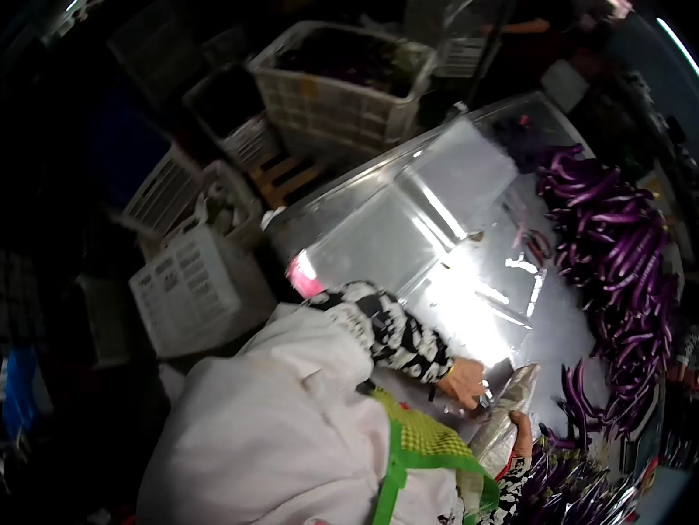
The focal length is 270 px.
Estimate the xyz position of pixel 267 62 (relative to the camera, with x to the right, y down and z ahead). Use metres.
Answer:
(-0.333, -0.837, 0.853)

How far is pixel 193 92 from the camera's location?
111.0cm

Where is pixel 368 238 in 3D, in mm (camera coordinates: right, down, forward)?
(38, -49, 546)

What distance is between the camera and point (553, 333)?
0.523m

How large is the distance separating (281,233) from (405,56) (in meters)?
0.897

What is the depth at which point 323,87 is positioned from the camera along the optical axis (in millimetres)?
730

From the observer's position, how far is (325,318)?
9.80 inches

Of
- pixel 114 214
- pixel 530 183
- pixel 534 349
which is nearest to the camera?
pixel 534 349

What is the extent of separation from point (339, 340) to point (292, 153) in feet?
4.223

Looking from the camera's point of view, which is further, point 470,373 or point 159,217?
point 159,217

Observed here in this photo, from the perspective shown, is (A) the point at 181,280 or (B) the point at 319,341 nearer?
(B) the point at 319,341

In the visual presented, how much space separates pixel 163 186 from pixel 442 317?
45.57 inches

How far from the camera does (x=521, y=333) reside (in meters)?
0.525

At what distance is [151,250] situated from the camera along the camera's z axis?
1.123 metres

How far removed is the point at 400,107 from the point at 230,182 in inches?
33.92

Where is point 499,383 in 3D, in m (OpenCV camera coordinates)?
(0.353, 0.280, 0.511)

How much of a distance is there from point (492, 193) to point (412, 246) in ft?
0.871

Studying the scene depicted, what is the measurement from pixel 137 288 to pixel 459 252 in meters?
1.042

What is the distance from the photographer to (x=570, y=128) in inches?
25.86

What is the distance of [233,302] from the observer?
2.593ft

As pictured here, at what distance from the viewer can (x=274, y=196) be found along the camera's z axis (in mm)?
1367

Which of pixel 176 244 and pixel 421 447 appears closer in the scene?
pixel 421 447

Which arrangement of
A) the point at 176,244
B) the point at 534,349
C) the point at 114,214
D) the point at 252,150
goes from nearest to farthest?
the point at 534,349
the point at 176,244
the point at 114,214
the point at 252,150
